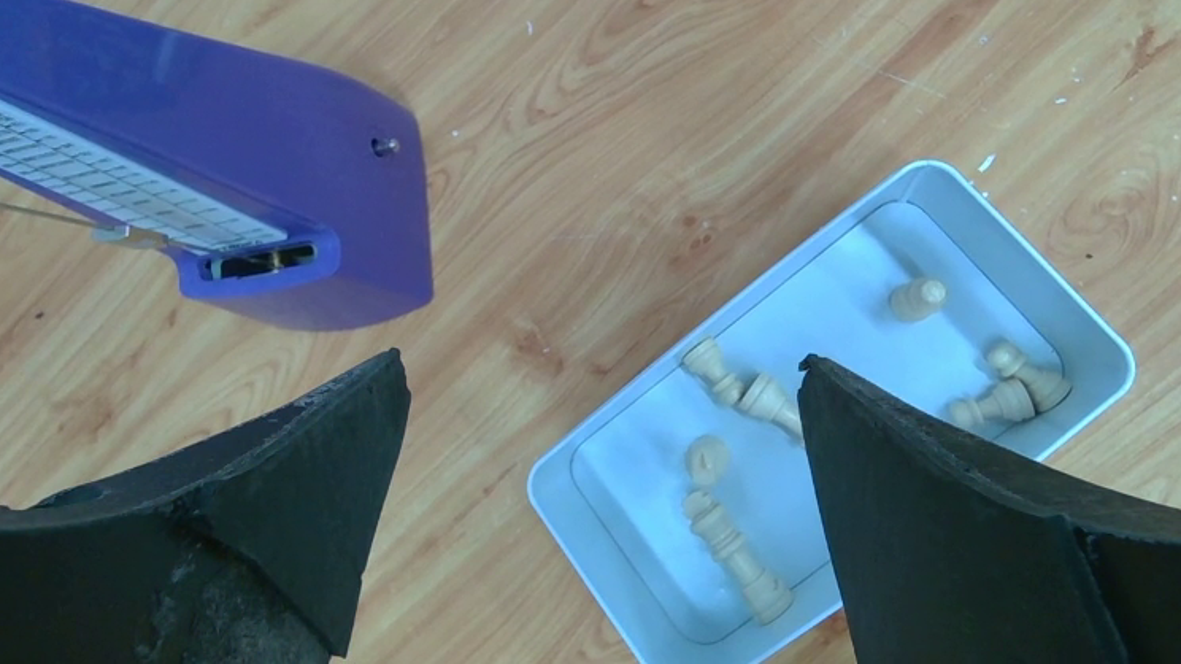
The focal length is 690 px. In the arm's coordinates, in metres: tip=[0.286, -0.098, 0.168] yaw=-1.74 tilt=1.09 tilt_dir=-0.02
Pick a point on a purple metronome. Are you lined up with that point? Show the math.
Purple metronome: pixel (234, 162)
Spot straight below the gripper: (702, 390)
Gap right in the picture ≈ -0.143 m
Gap up in the picture ≈ 0.074 m
Picture right, in the arm's axes = (cos(yaw), sin(yaw)) = (cos(-1.74), sin(-1.74)) = (-0.168, -0.986)
Picture up, in the arm's axes = (-sin(yaw), cos(yaw)) = (0.986, -0.168)
Move = gap right · picture right + gap up · picture up = -0.143 · (-0.168, -0.986) + 0.074 · (0.986, -0.168) = (0.097, 0.129) m
New position = tip + move = (0.286, -0.098) + (0.097, 0.129) = (0.383, 0.031) m
Distance to move = √(0.097² + 0.129²) = 0.161 m
Lined up (within 0.02 m)? 0.161 ≥ 0.02, so no
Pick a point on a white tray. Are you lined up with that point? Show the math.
White tray: pixel (608, 485)
Spot straight below the gripper: (702, 390)
Gap right in the picture ≈ -0.042 m
Gap up in the picture ≈ -0.041 m
Picture right, in the arm's axes = (cos(yaw), sin(yaw)) = (cos(-1.74), sin(-1.74)) = (-0.168, -0.986)
Picture up, in the arm's axes = (-sin(yaw), cos(yaw)) = (0.986, -0.168)
Move = gap right · picture right + gap up · picture up = -0.042 · (-0.168, -0.986) + (-0.041) · (0.986, -0.168) = (-0.033, 0.048) m
New position = tip + move = (0.286, -0.098) + (-0.033, 0.048) = (0.253, -0.050) m
Distance to move = √((-0.033)² + 0.048²) = 0.058 m
Lined up (within 0.02 m)? 0.058 ≥ 0.02, so no
